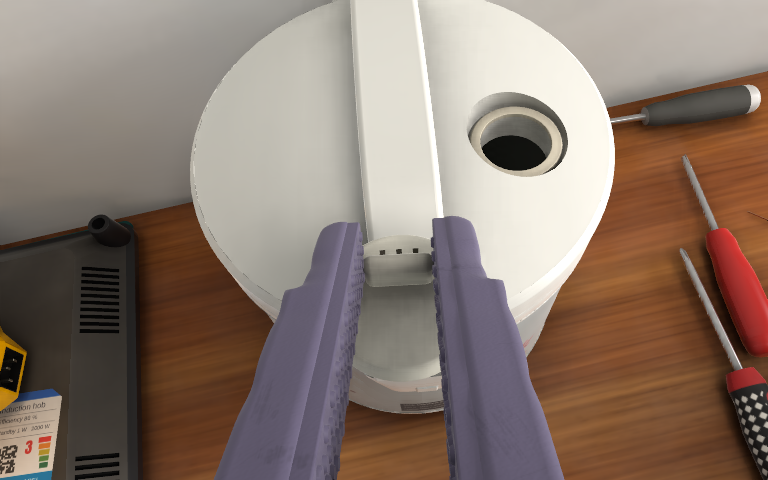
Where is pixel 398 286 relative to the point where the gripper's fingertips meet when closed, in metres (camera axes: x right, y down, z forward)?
(0.000, 0.012, 0.003)

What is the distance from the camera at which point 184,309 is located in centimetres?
49.0

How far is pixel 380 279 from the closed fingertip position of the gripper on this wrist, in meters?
0.011

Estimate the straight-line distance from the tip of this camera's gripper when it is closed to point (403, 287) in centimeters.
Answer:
1.2

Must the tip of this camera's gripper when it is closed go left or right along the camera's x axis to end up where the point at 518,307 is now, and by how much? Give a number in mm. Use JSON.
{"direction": "right", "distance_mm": 57}

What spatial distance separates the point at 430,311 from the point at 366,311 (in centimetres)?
1.8

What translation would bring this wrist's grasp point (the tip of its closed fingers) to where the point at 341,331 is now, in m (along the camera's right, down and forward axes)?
(-0.012, 0.016, -0.050)

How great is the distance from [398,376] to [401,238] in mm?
42

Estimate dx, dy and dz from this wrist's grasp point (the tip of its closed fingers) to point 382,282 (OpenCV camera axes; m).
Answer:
(-0.004, 0.010, 0.000)

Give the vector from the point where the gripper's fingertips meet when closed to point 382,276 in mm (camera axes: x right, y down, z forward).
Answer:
(-4, 8, -4)

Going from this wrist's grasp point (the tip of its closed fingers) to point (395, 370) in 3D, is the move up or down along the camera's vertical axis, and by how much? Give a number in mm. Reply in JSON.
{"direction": "down", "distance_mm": 34}

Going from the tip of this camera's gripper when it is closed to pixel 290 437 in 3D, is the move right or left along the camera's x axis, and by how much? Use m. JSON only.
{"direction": "left", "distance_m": 0.018}

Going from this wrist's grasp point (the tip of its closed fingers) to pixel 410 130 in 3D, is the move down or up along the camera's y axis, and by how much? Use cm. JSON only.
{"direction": "up", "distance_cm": 4.7}

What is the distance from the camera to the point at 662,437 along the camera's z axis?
0.415m

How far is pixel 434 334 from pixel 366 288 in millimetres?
24

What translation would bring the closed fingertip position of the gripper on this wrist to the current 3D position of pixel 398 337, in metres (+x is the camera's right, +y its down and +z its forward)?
(0.000, 0.025, -0.004)

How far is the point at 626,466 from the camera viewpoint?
0.408 meters

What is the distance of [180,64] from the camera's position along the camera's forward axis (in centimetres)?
41.7

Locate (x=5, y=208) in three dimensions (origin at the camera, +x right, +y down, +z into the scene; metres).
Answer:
(-0.326, -0.027, 0.509)

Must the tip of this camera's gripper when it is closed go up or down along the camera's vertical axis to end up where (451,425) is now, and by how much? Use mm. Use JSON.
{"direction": "down", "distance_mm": 28}
